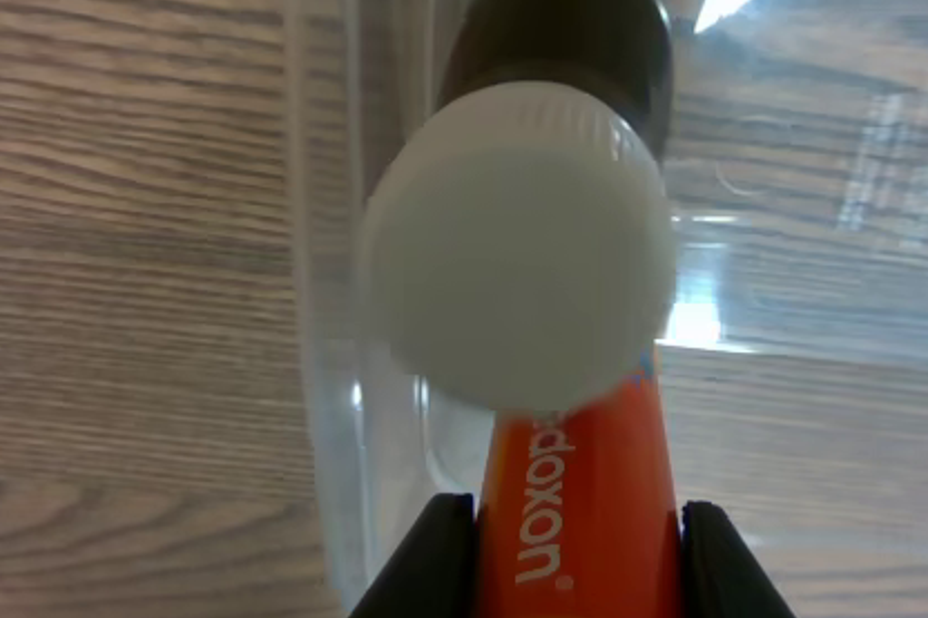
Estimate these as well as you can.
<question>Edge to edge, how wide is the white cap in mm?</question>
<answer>28 millimetres, roughly.</answer>
